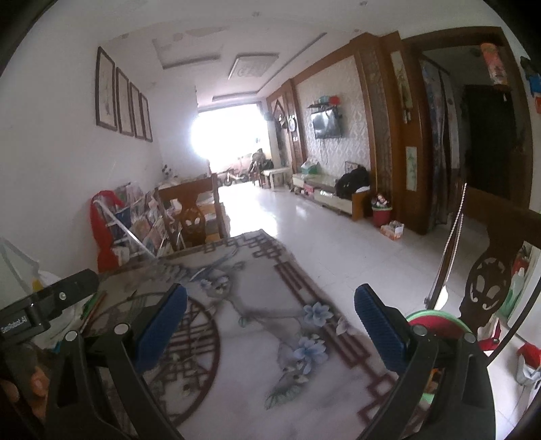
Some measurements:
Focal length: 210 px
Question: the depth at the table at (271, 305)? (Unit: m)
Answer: Roughly 0.422 meters from the viewpoint.

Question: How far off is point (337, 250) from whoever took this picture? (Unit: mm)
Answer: Somewhere near 1963 millimeters.

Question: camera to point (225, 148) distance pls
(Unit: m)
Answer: 4.953 meters from the camera.

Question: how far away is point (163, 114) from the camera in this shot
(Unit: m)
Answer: I'd say 2.707 meters.

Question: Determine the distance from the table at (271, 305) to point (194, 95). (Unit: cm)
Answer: Looks like 363.8 centimeters.

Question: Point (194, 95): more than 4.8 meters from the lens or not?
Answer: no

